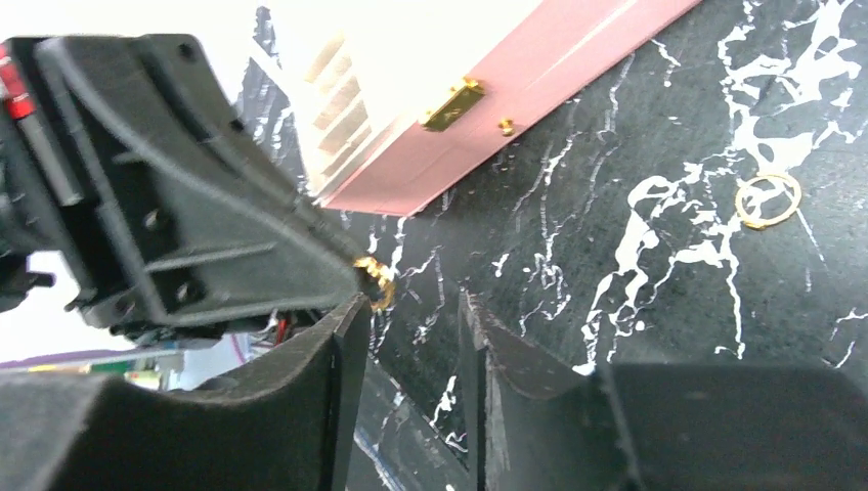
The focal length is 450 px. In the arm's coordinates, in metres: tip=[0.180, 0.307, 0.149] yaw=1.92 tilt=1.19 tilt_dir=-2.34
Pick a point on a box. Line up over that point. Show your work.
Box: pixel (420, 81)
Spot straight below the gripper: (596, 301)
Offset right in the image ≈ -0.044 m
Offset up in the image ≈ 0.111 m
Image right, in the arm's axes = (cos(yaw), sin(yaw)) = (cos(1.92), sin(1.92)) = (-0.342, 0.940)
Image up, in the arm's axes = (-sin(yaw), cos(yaw)) = (-0.940, -0.342)
Move = offset right × image right + offset up × image up = -0.044 × (-0.342, 0.940) + 0.111 × (-0.940, -0.342) = (-0.089, -0.079) m
Goal = tip + move = (0.180, 0.307) + (-0.089, -0.079) = (0.091, 0.228) m
Distance to move = √((-0.089)² + (-0.079)²) = 0.119 m
Lined up before moving (within 0.02 m)? 0.119 ≥ 0.02, so no
